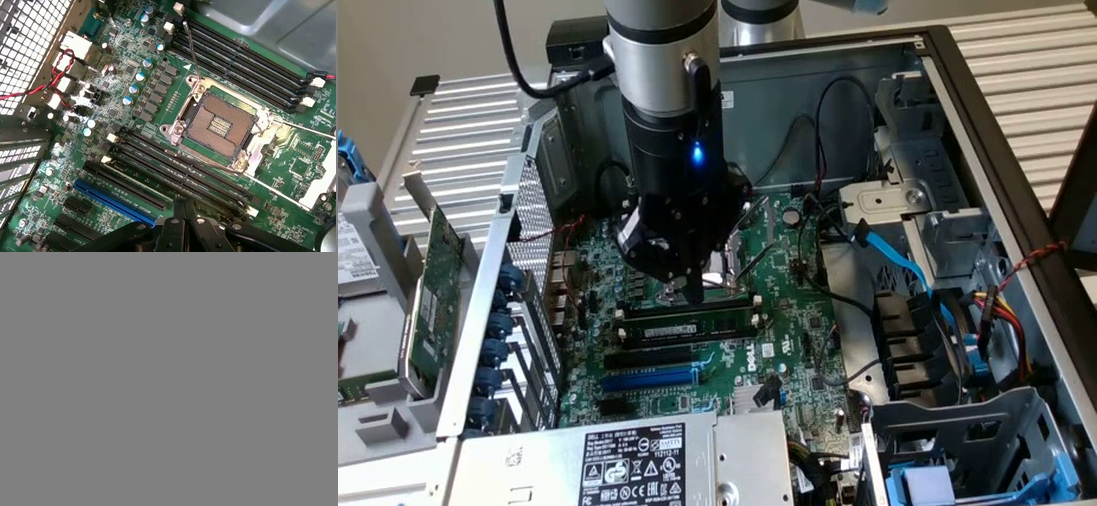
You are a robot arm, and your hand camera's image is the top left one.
The distance between the lens and the open processor socket at pixel (220, 126) is twenty-one centimetres.
The estimated width of the open processor socket at pixel (220, 126) is six centimetres.
